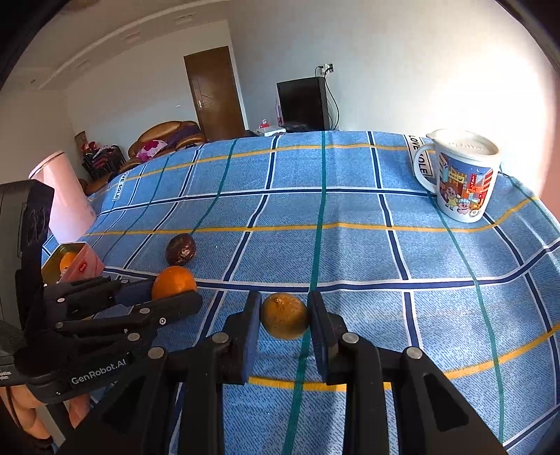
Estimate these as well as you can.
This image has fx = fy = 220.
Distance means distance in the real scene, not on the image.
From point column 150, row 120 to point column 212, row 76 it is 1.459 meters.
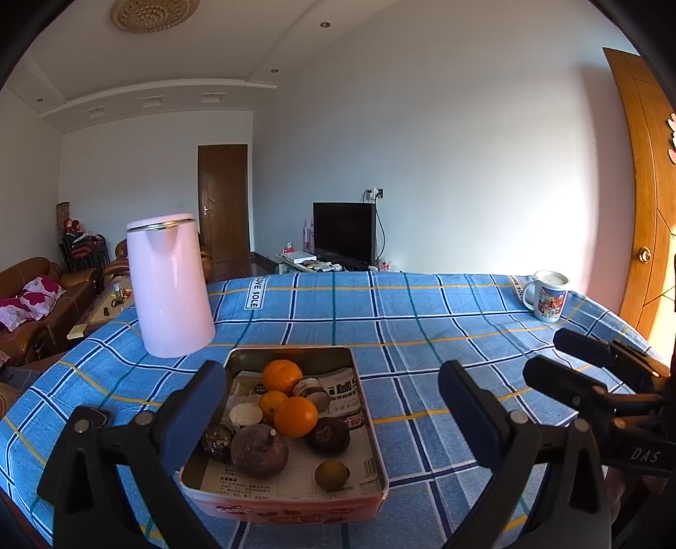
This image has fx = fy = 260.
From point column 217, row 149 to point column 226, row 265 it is 2.012 meters.
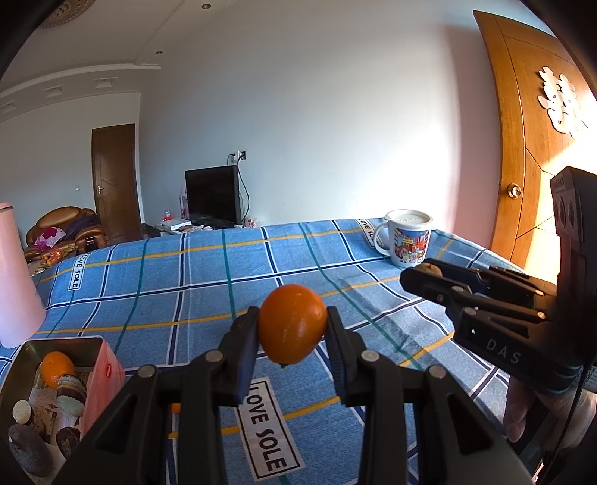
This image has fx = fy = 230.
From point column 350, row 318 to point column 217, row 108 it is 2.084 meters.
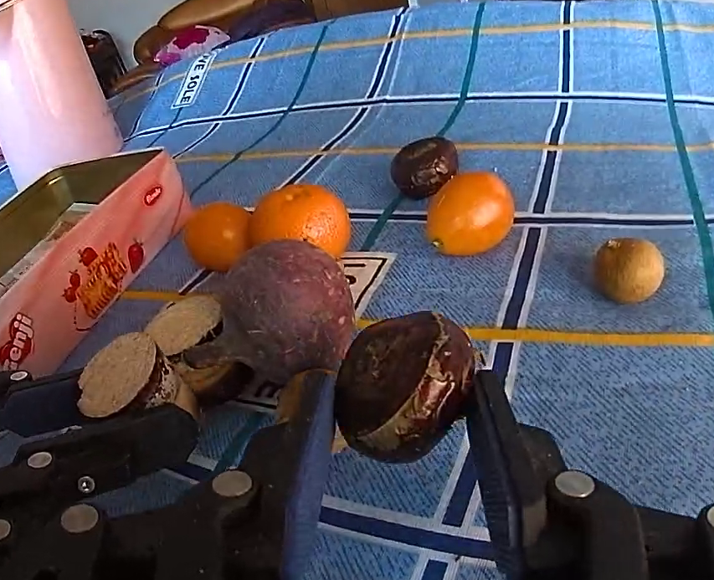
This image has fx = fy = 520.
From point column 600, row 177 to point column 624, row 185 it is 0.015 meters.
